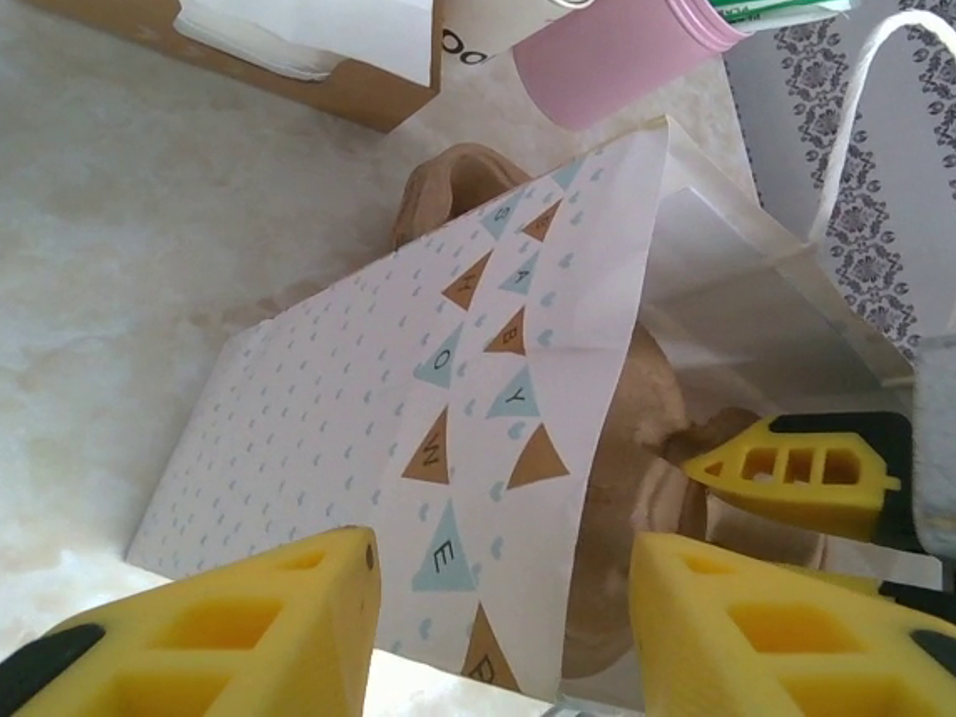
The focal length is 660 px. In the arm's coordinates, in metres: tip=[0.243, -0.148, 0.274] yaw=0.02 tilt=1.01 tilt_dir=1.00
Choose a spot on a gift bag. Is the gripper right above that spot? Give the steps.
Gift bag: at (423, 403)
Where the gripper would land: (98, 543)
Error right in the picture ~ 0.019 m
Error up in the picture ~ 0.033 m
Picture right, in the arm's axes = (cos(yaw), sin(yaw)) = (cos(0.02), sin(0.02)) = (1.000, 0.020)
Picture up, in the arm's axes = (-sin(yaw), cos(yaw)) = (-0.020, 1.000)
Move = error right * picture right + error up * picture up = 0.019 * (1.000, 0.020) + 0.033 * (-0.020, 1.000) = (0.018, 0.033) m
Target = tip + move = (0.243, -0.148) + (0.018, 0.033) = (0.261, -0.115) m
Length of the move = sqrt(0.018**2 + 0.033**2) = 0.038 m
Lined up (within 0.02 m)? 0.038 >= 0.02, so no
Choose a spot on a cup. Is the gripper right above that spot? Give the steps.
Cup: at (650, 30)
Where the gripper would land: (98, 543)
Error right in the picture ~ 0.249 m
Error up in the picture ~ 0.338 m
Picture right, in the arm's axes = (cos(yaw), sin(yaw)) = (cos(0.02), sin(0.02)) = (1.000, 0.020)
Picture up, in the arm's axes = (-sin(yaw), cos(yaw)) = (-0.020, 1.000)
Move = error right * picture right + error up * picture up = 0.249 * (1.000, 0.020) + 0.338 * (-0.020, 1.000) = (0.242, 0.343) m
Target = tip + move = (0.243, -0.148) + (0.242, 0.343) = (0.485, 0.195) m
Length of the move = sqrt(0.242**2 + 0.343**2) = 0.420 m
Lined up (within 0.02 m)? 0.420 >= 0.02, so no
